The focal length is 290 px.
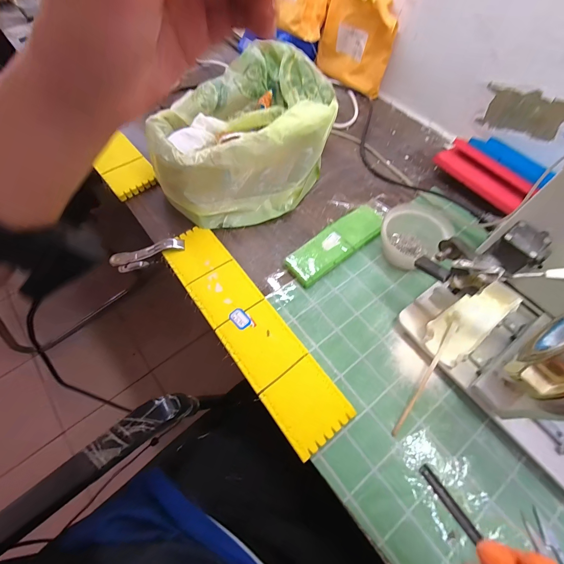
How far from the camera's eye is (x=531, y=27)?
419mm

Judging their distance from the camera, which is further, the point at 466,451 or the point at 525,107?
the point at 525,107

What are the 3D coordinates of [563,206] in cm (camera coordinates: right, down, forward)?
(30.6, -8.2, 31.2)

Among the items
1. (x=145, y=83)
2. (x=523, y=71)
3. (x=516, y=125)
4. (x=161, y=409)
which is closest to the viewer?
(x=145, y=83)

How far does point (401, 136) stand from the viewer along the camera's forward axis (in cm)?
59.0

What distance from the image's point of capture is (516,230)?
337mm

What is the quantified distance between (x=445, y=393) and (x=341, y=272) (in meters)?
0.204

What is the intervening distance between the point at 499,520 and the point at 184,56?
508 millimetres

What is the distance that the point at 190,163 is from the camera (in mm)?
383

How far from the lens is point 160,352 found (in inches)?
41.05

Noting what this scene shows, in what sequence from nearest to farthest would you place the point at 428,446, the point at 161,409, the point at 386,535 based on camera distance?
the point at 386,535
the point at 428,446
the point at 161,409

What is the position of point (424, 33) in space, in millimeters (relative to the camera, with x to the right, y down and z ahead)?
(263, -456, 529)

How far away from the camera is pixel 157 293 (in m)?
1.115

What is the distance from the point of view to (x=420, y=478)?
0.313m

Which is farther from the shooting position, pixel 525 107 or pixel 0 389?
pixel 0 389

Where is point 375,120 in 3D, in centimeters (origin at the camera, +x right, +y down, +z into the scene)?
(19.9, -34.3, 61.0)

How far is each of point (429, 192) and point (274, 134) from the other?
0.966 feet

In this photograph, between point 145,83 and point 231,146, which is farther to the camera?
point 231,146

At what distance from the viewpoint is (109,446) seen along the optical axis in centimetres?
35.8

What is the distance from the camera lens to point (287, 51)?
0.466m

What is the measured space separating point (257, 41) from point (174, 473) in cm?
68.7

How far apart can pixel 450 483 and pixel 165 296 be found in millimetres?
1027

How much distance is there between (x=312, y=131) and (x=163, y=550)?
0.546 m
